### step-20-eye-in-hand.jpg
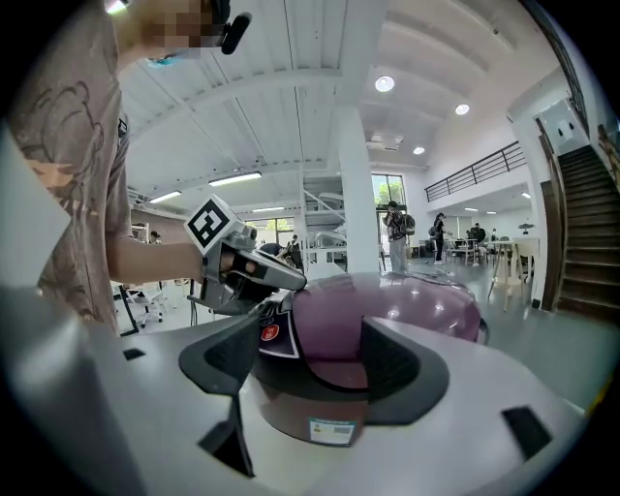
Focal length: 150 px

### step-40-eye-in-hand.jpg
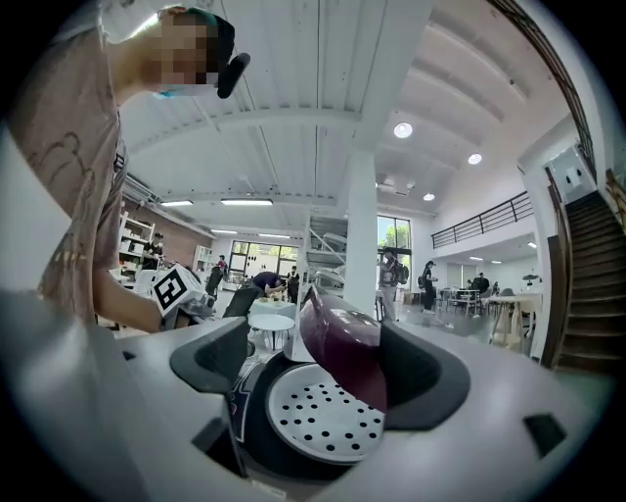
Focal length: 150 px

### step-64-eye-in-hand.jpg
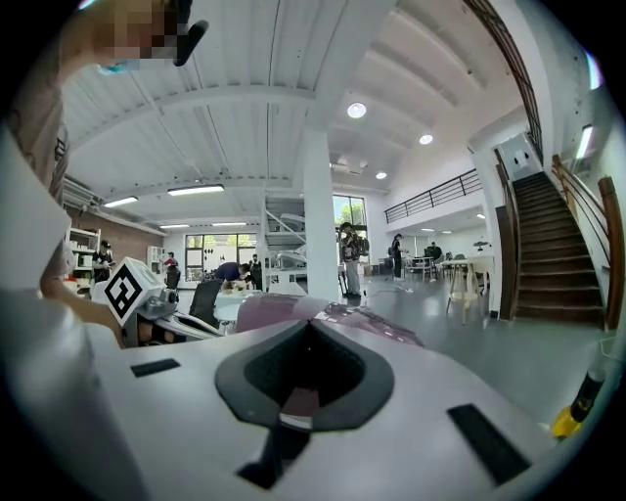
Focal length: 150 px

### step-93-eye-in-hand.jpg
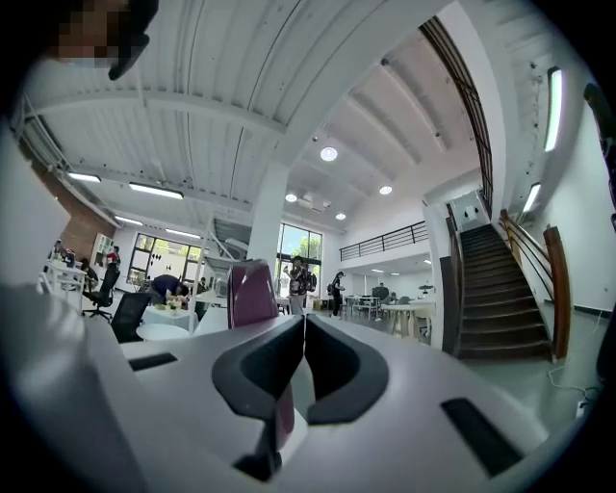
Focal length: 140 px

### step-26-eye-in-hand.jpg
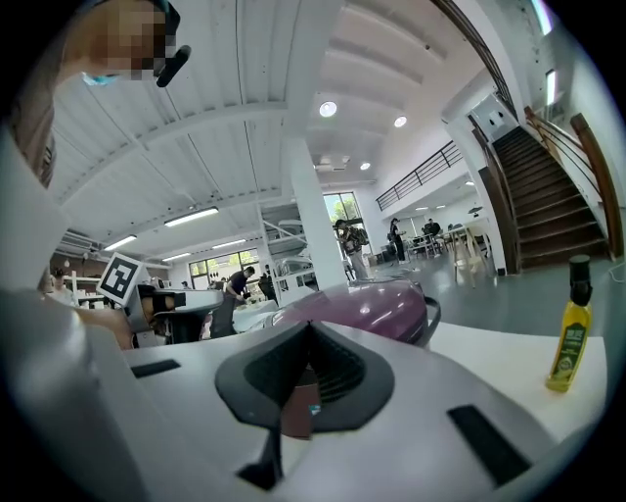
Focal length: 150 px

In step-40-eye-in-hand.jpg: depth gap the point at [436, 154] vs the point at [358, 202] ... 2.82 m
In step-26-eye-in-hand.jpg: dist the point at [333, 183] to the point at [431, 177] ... 4.47 m
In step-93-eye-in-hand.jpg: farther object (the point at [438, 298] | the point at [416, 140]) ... the point at [416, 140]
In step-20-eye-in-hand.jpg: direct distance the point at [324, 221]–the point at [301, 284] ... 1.99 m
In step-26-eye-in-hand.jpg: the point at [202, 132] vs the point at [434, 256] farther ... the point at [434, 256]
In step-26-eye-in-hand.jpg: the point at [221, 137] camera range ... 1.50 m
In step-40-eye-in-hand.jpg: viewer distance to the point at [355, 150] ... 1.59 m
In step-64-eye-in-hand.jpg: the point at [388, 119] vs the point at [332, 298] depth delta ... 2.72 m
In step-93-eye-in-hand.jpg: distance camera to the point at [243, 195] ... 2.80 m
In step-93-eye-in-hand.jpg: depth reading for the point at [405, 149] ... 4.69 m
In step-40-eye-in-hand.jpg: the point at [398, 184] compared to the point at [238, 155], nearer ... the point at [238, 155]
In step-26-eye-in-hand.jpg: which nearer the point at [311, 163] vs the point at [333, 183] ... the point at [311, 163]
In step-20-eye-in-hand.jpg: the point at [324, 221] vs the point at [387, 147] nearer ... the point at [324, 221]
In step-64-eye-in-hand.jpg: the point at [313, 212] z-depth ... 1.44 m
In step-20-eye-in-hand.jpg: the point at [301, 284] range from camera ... 0.21 m
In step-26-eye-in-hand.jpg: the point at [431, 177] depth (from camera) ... 4.64 m
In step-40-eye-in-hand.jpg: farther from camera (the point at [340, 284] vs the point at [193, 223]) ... the point at [193, 223]
